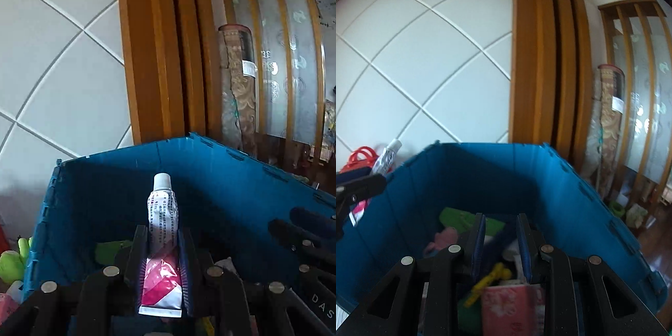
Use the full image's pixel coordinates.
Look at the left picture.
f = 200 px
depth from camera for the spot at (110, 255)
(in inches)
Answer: About 17.4 inches.
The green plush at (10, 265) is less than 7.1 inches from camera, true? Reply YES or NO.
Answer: NO.
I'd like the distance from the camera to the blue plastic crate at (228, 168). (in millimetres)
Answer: About 437 millimetres.
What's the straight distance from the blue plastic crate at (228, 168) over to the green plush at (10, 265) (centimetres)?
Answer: About 59.7 centimetres.
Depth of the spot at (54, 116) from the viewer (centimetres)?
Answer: About 61.0 centimetres.
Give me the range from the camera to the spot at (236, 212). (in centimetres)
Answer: About 42.5 centimetres.
